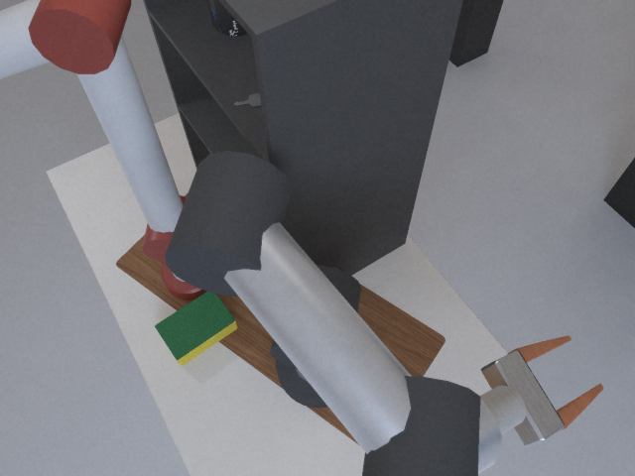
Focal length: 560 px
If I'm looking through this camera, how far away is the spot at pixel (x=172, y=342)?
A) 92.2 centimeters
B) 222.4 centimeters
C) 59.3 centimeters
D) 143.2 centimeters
A
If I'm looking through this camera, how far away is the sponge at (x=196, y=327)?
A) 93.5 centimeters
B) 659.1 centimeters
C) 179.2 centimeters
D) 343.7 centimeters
A
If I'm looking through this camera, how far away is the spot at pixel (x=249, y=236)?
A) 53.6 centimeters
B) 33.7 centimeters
A
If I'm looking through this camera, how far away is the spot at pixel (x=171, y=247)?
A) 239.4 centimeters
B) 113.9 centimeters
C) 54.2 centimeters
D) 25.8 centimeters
C
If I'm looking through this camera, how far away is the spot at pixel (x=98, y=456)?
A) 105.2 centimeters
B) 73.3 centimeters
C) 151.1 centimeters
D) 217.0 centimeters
C
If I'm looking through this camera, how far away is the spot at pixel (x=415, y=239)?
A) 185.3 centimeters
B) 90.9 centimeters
A
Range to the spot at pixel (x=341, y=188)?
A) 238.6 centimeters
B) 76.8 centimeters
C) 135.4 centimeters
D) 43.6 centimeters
B
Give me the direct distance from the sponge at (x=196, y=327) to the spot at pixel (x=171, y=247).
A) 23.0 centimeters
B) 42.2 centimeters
B
